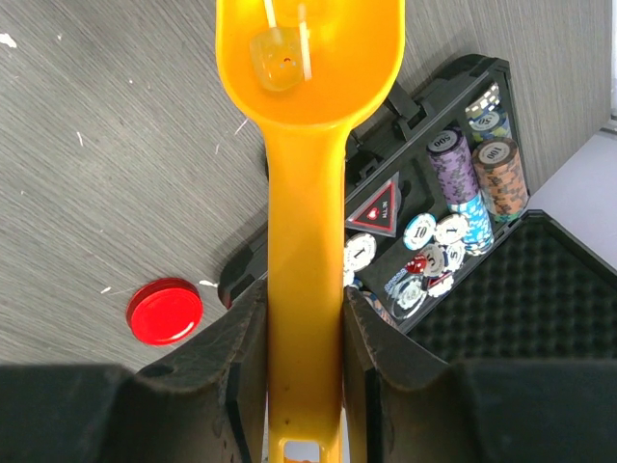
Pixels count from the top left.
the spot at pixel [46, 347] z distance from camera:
34 cm
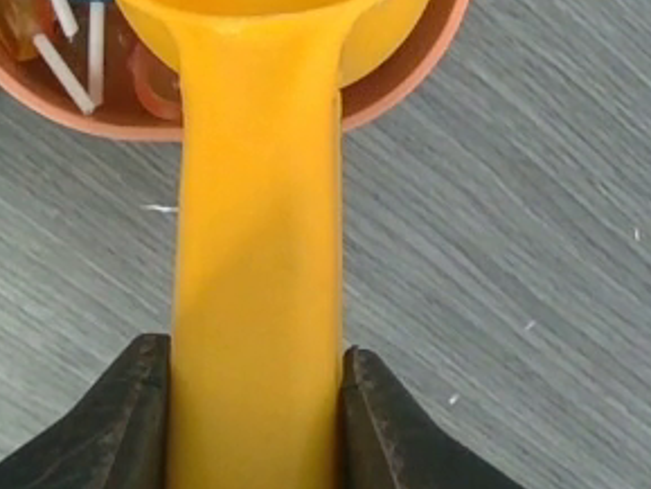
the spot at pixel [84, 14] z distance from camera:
19 cm
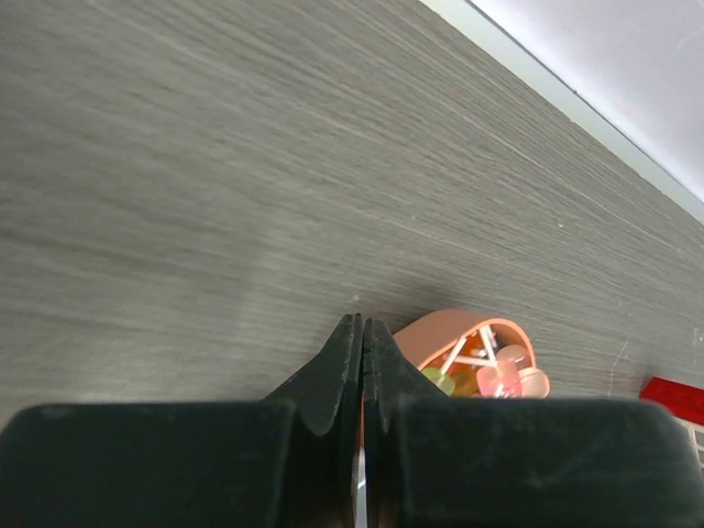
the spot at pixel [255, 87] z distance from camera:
20 cm
